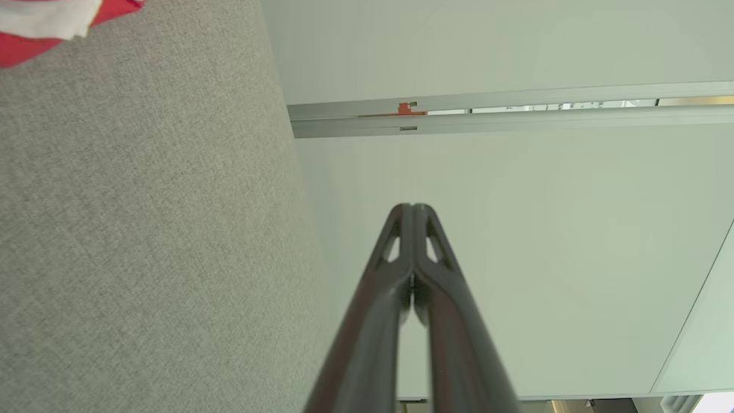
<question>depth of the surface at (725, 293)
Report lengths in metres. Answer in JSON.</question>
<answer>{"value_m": 0.827}</answer>
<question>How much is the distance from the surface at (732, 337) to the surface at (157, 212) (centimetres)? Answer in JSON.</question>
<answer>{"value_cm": 136.4}</answer>
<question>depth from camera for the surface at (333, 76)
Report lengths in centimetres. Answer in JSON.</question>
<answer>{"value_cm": 68.6}</answer>
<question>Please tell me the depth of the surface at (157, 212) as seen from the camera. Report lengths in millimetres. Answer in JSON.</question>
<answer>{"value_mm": 206}</answer>
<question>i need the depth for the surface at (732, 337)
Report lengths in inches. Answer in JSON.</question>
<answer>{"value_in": 35.1}</answer>
